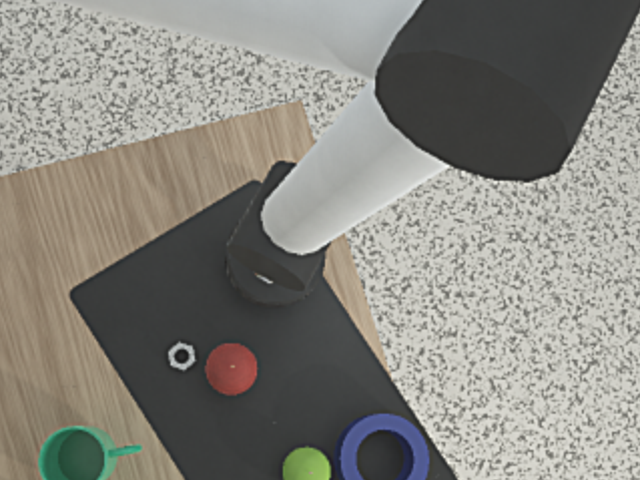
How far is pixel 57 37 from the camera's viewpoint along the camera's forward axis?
6.097ft

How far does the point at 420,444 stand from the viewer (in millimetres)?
959

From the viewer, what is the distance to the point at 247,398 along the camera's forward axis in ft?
3.233

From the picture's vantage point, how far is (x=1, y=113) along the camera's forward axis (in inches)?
70.49

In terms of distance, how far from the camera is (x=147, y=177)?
1.038m

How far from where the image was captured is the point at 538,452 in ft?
5.892

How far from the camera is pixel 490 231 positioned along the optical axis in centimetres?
191.3

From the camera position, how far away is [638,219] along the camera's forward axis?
1.984 meters

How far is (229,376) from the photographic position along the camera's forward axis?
0.930 meters
